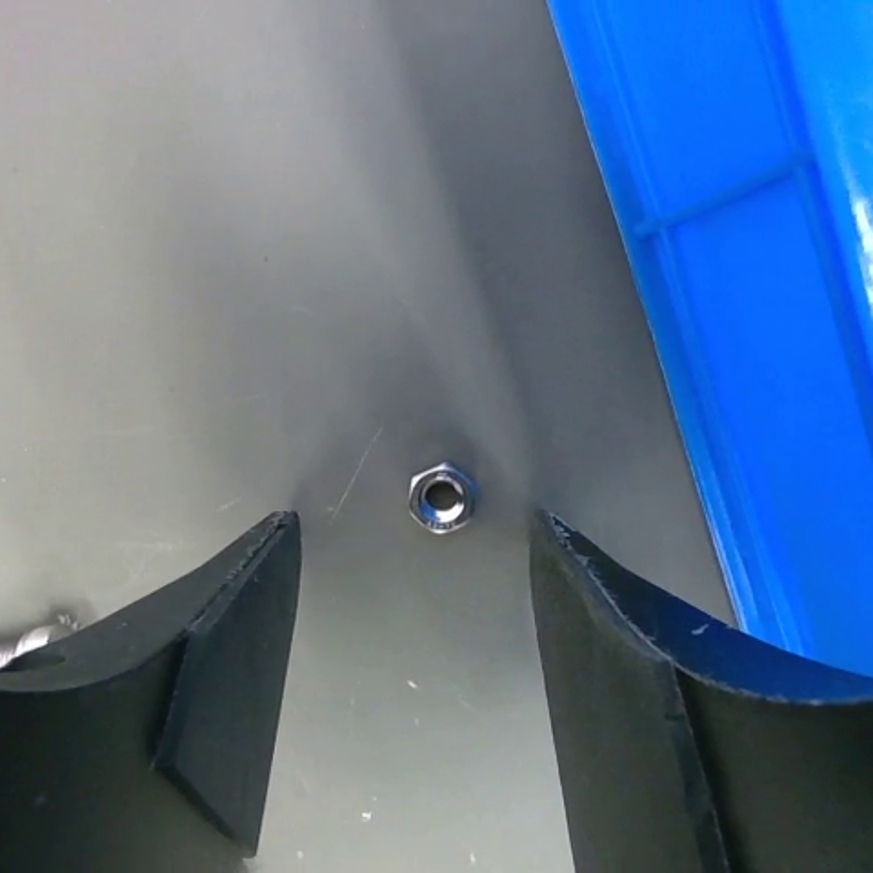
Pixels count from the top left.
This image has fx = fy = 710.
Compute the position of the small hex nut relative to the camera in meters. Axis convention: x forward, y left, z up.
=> [0.151, -0.007, -0.013]
